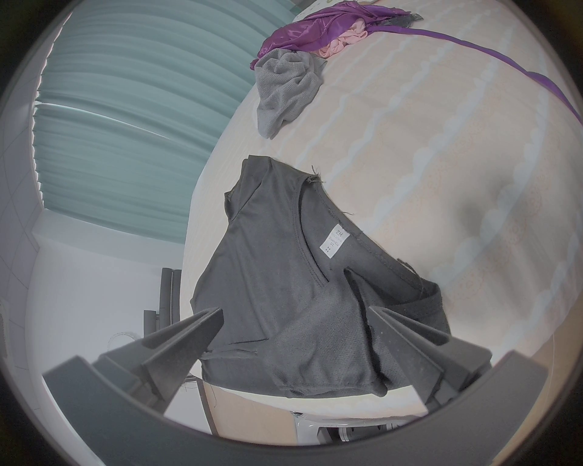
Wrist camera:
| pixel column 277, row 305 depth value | 197 millimetres |
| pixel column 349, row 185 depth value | 162 millimetres |
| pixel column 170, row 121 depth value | 1008 millimetres |
